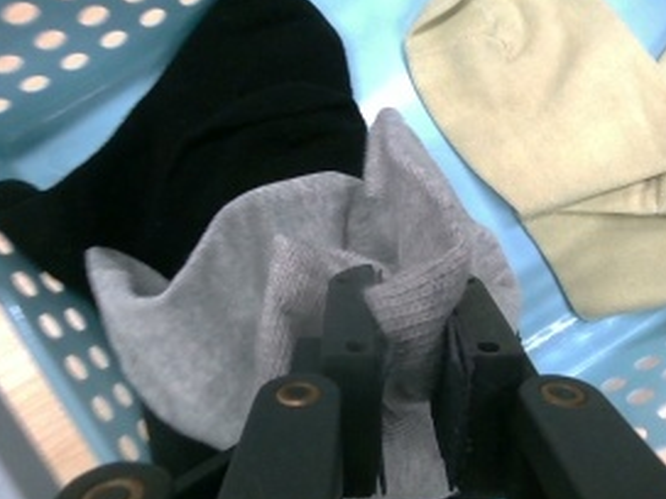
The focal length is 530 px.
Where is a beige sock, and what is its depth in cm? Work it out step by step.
Location: (564, 116)
Opposite edges: (485, 180), (624, 25)
Span in pixels = sqrt((624 - 485)**2 + (180 - 25)**2) = 208 px
Actual span ~ 7.8 cm
Distance from the camera = focal length * actual span / span in pixels = 530 * 7.8 / 208 = 19.9 cm
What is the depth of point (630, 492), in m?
0.05
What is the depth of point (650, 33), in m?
0.21
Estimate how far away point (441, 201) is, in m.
0.10
